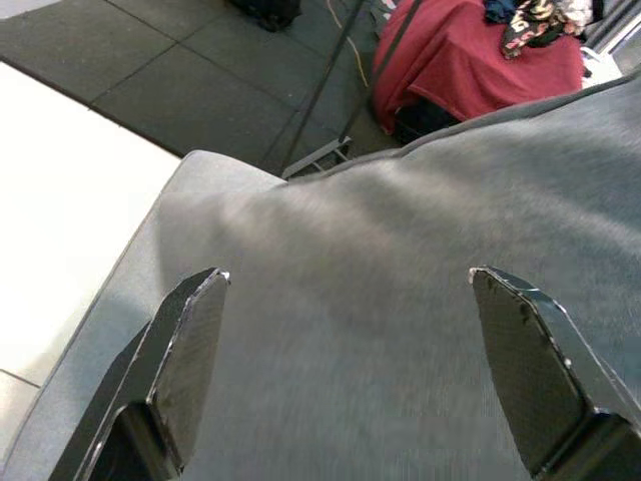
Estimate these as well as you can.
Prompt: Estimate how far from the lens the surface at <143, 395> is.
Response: Around 65 mm.

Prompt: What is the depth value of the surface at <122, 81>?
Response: Around 995 mm.

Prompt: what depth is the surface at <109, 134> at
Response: Roughly 925 mm from the viewpoint.

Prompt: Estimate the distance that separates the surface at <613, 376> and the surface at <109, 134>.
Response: About 1044 mm.

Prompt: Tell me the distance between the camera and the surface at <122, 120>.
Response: Close to 928 mm.

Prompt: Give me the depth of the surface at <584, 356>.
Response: The depth is 73 mm.

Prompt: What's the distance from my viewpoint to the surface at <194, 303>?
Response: It's about 86 mm away.

